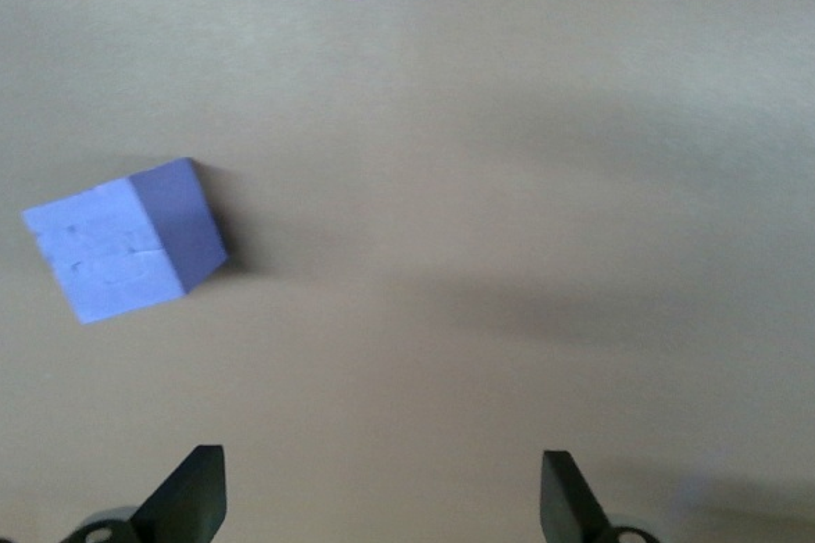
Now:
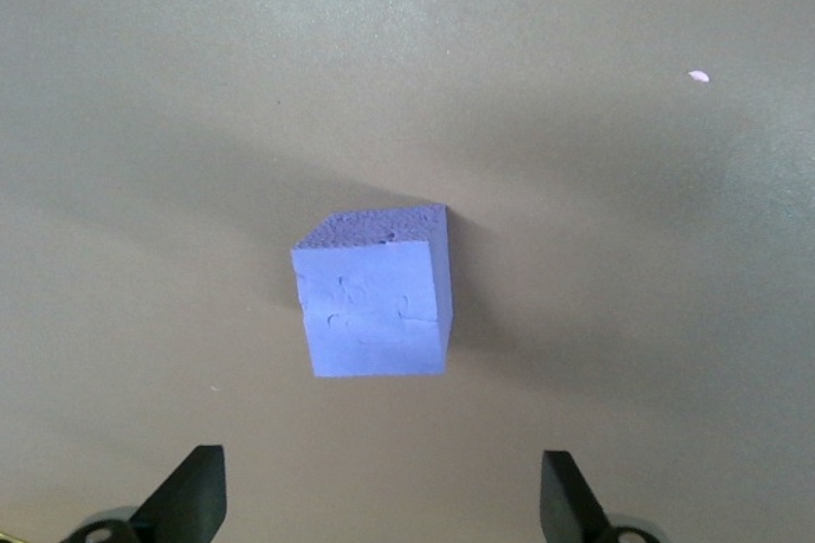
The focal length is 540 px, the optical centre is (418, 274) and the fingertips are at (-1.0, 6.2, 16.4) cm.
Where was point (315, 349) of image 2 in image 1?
[73, 298]
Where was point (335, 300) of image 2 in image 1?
[73, 249]
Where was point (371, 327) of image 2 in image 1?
[112, 267]
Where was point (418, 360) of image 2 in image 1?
[161, 288]
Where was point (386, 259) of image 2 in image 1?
[100, 201]
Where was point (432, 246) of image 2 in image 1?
[141, 183]
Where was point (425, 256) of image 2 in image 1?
[129, 190]
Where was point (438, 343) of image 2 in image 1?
[171, 268]
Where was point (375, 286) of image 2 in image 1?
[101, 228]
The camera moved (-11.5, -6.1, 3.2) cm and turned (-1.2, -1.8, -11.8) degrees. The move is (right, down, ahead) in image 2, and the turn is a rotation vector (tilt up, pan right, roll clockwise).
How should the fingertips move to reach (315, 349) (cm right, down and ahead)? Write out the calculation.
Same point in image 1: (73, 298)
Lens distortion: small
With the camera's turn undone = (73, 298) rotated by (1.2, 1.8, 11.8) degrees = (100, 218)
Shift in x = 100 - 315 = -215 px
Pixels from centre = 100 - 418 = -318 px
Depth = (focal length * move right - pixels from centre * move ahead) / shift = (540 * (-11.5) - (-318) * 3.2) / (-215) = (-6210 - (-1017.6)) / (-215) = -5192.4 / (-215) = 24.2 cm
Right of the camera = (x - centre x) * depth / focal length = (315 - 418) * 24.2 / 540 = -4.6 cm
Down from the camera = (y - centre y) * depth / focal length = (349 - 274) * 24.2 / 540 = 3.4 cm
Offset = (right, down, depth) - fingertips = (-4.6, 3.4, 24.2) - (-1.0, 6.2, 16.4) = (-3.6, -2.8, 7.8) cm
Is that point where the fingertips would close? no
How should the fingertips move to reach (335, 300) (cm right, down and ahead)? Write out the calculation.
Same point in image 1: (73, 249)
Lens distortion: small
With the camera's turn undone = (73, 249) rotated by (1.2, 1.8, 11.8) degrees = (109, 171)
Shift in x = 109 - 335 = -226 px
Pixels from centre = 109 - 418 = -309 px
Depth = (focal length * move right - pixels from centre * move ahead) / shift = (540 * (-11.5) - (-309) * 3.2) / (-226) = (-6210 - (-988.8)) / (-226) = -5221.2 / (-226) = 23.1 cm
Right of the camera = (x - centre x) * depth / focal length = (335 - 418) * 23.1 / 540 = -3.6 cm
Down from the camera = (y - centre y) * depth / focal length = (300 - 274) * 23.1 / 540 = 1.1 cm
Offset = (right, down, depth) - fingertips = (-3.6, 1.1, 23.1) - (-1.0, 6.2, 16.4) = (-2.6, -5.1, 6.7) cm
Is that point where the fingertips would close? no
